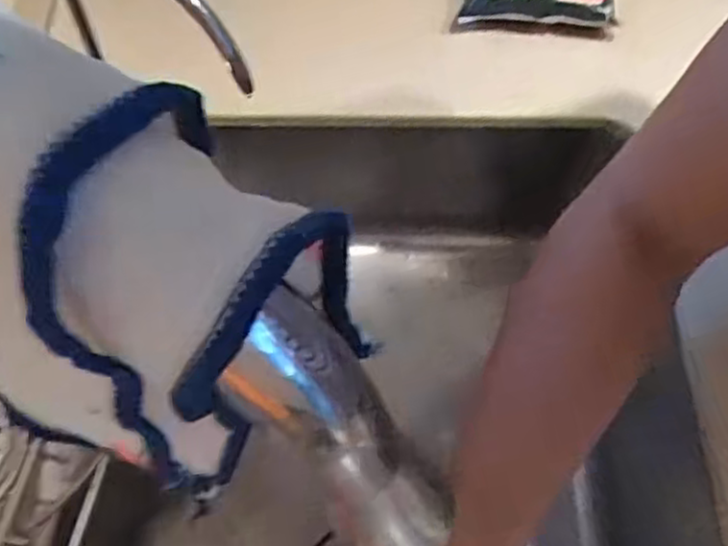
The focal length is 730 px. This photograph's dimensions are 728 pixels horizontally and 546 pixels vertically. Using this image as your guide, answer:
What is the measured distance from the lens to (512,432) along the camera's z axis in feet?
1.28

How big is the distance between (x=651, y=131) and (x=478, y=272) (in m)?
0.36

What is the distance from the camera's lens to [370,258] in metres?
0.70

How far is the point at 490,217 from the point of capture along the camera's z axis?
70.8 cm

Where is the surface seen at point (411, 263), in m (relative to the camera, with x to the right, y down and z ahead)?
(0.044, -0.011, 0.709)

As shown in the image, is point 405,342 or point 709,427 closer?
point 709,427

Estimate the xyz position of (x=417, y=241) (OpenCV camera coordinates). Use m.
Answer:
(0.049, -0.032, 0.702)

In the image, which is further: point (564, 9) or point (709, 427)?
point (564, 9)

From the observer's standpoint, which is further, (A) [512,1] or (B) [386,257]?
(B) [386,257]

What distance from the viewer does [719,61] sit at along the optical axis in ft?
1.09

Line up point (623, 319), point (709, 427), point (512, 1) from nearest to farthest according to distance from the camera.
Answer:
point (623, 319), point (709, 427), point (512, 1)

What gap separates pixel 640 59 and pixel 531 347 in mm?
314

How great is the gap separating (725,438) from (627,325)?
146 mm

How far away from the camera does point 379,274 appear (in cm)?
70.8

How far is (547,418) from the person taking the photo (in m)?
0.39

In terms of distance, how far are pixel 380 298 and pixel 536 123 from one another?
0.776ft

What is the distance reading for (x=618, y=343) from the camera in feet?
1.25

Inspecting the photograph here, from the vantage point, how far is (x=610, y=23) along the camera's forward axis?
56.7 centimetres

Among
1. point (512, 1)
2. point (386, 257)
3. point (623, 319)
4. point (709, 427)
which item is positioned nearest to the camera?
point (623, 319)

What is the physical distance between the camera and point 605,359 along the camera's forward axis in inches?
15.09

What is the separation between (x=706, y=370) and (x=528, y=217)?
26.4cm

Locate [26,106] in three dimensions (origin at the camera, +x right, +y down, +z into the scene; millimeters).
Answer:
(-59, -29, 121)

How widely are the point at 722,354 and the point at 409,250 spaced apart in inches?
11.64
